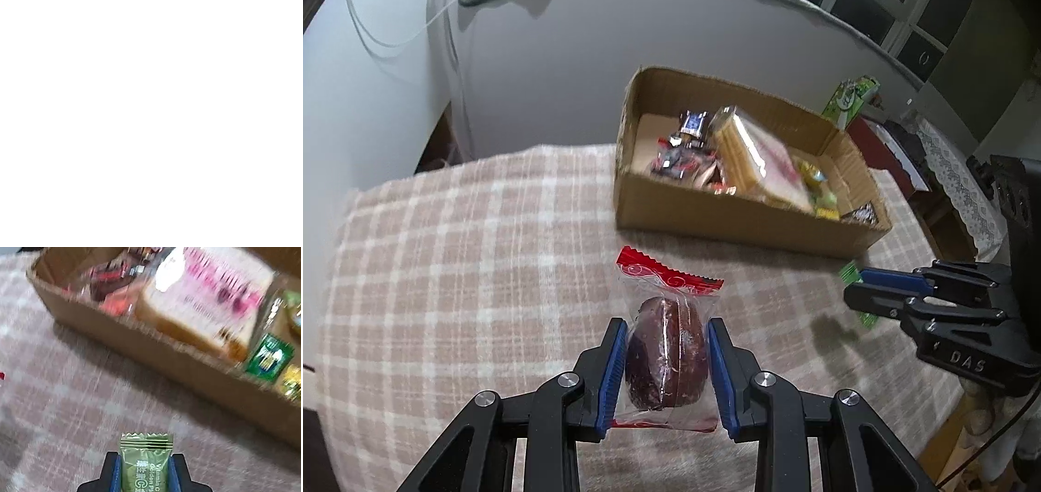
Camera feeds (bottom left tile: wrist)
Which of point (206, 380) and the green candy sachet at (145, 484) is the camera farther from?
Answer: point (206, 380)
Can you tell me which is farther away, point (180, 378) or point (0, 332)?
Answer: point (0, 332)
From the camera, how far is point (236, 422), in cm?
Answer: 18.0
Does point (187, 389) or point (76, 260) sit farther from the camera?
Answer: point (76, 260)
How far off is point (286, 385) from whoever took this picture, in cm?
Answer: 17.4
